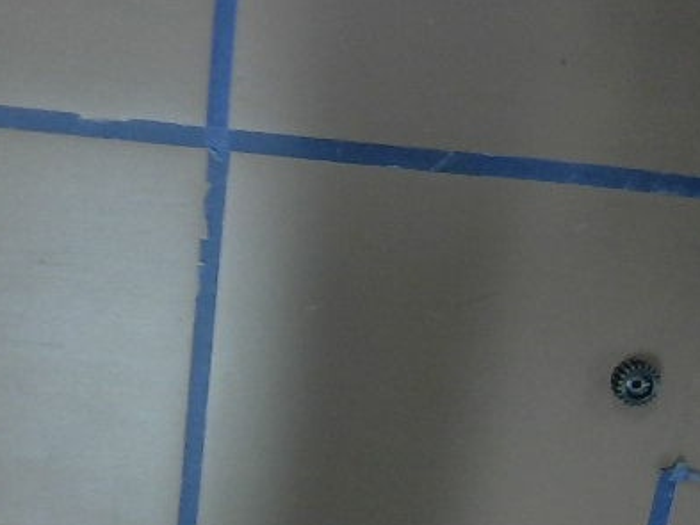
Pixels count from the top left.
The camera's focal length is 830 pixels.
[INFO] the small black gear at pixel (x=636, y=378) physical width: 23 mm.
[INFO] the small black gear at pixel (x=636, y=378) distance to camera: 399 mm.
